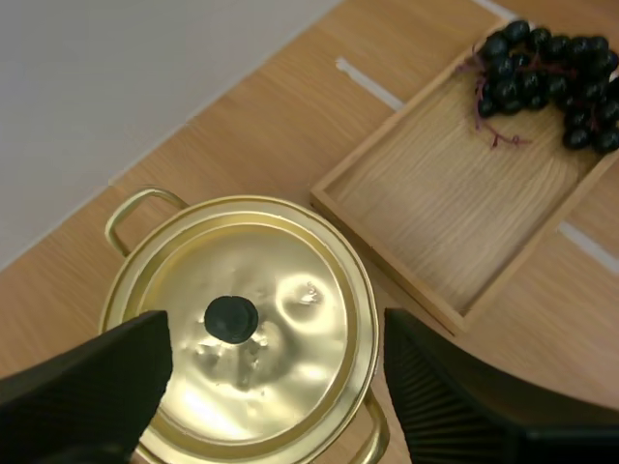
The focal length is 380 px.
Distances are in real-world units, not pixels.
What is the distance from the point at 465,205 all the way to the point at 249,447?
0.788 feet

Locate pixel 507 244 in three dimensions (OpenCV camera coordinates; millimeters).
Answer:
(153, 10, 301)

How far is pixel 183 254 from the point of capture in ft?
0.82

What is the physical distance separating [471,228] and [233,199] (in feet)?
0.63

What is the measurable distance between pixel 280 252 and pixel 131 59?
0.641 feet

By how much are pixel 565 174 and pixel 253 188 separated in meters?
0.27

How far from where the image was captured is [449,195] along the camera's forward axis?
318 millimetres

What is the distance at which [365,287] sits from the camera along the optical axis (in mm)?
232

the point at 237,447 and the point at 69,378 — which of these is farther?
the point at 237,447

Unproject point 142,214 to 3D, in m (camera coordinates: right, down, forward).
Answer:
(-0.155, -0.015, 0.334)

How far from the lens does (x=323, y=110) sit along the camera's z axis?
0.36 metres

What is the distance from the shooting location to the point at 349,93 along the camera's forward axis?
0.37 m

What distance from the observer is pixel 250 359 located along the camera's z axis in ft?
0.72

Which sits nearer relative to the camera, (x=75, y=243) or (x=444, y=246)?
(x=444, y=246)

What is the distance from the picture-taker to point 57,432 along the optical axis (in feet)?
0.23

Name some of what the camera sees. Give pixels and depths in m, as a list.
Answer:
- black knob [230,317]: 0.205 m

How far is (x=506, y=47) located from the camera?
0.32 metres

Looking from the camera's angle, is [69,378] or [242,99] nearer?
[69,378]
